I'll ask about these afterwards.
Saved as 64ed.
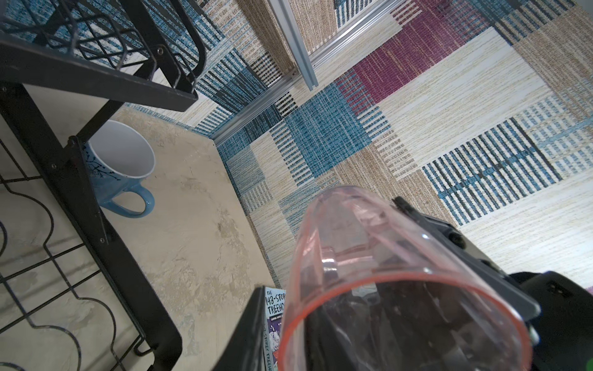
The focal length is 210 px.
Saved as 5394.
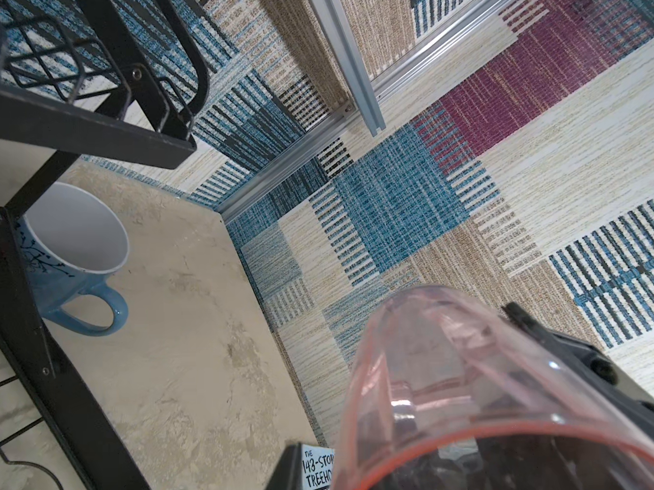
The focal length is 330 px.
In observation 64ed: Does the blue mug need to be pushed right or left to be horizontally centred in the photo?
Right
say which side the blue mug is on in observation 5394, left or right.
Left
